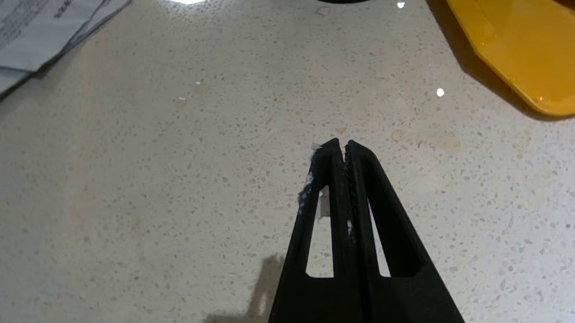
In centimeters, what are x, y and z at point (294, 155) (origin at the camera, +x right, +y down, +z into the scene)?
(0.6, -0.5, 32.7)

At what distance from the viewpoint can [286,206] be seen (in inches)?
12.00

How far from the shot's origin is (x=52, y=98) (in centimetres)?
38.3

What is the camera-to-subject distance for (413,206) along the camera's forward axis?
0.297 metres

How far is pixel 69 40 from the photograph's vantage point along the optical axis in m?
0.414

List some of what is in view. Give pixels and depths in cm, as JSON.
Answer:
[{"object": "bench", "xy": [157, 161], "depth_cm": 33.7}]

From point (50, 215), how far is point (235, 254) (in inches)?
6.12

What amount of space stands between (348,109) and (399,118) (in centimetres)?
4.5

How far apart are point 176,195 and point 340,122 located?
5.82 inches

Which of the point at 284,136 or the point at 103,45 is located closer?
the point at 284,136

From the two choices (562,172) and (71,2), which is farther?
(71,2)

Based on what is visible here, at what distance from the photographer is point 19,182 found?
0.339m

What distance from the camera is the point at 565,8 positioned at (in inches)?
15.12

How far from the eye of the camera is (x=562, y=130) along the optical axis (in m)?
0.316

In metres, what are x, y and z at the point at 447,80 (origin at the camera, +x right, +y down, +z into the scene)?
(0.144, -0.073, 0.352)

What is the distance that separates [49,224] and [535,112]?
40.8 centimetres

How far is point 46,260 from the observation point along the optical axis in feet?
0.991

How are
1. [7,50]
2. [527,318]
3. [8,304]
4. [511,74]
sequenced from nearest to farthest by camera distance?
[527,318]
[8,304]
[511,74]
[7,50]
